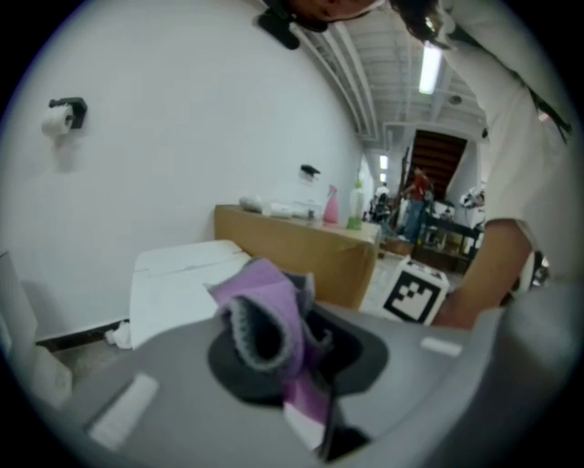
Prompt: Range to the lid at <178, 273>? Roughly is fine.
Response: 327 mm

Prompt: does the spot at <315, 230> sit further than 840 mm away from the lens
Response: No

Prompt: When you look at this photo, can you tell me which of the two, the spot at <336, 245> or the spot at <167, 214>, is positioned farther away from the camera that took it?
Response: The spot at <167, 214>

